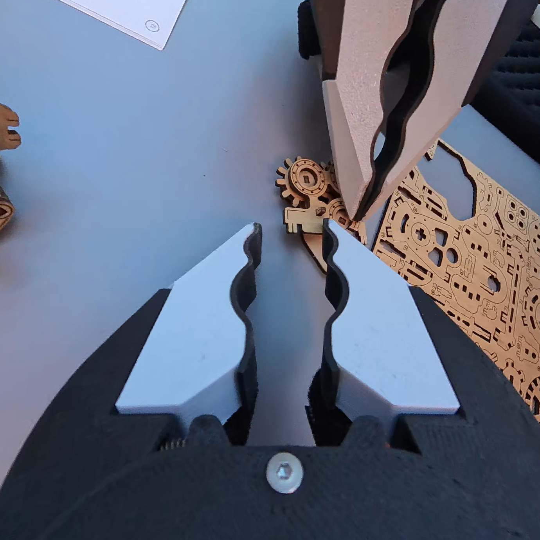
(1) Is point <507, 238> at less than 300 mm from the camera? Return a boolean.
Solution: True
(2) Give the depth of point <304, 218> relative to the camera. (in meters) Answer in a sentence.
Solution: The camera is separated from point <304, 218> by 0.154 m.
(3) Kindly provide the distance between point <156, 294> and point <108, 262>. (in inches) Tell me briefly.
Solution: Straight-line distance, point <156, 294> to point <108, 262>: 2.0 in.
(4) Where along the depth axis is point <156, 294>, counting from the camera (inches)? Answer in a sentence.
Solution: Point <156, 294> has a depth from the camera of 3.8 in.
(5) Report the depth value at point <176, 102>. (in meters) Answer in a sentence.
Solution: Point <176, 102> is at a depth of 0.155 m.
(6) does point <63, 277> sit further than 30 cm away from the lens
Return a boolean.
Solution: False
